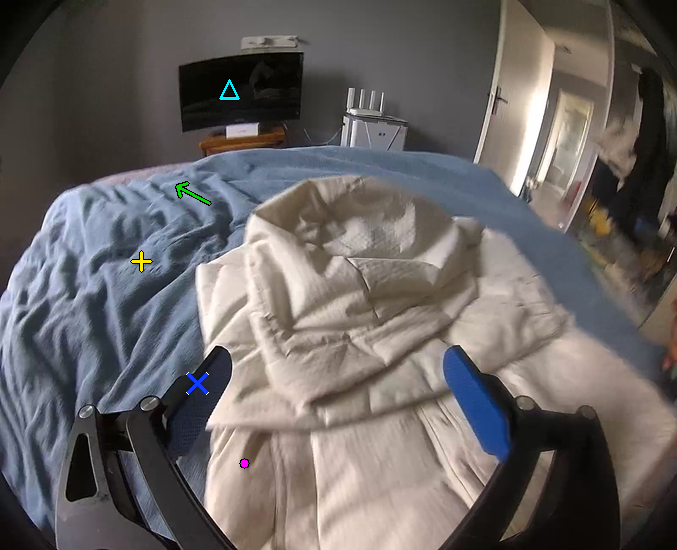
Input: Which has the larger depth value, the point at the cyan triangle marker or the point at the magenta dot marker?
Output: point at the cyan triangle marker
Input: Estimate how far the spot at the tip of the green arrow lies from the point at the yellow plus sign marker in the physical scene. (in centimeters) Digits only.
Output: 25.4
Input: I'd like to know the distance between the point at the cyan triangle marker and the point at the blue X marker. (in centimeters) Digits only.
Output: 154.9
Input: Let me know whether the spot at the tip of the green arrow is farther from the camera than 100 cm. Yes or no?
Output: No.
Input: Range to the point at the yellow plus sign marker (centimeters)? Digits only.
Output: 33.0
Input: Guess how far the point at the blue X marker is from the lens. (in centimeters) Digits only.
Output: 7.6
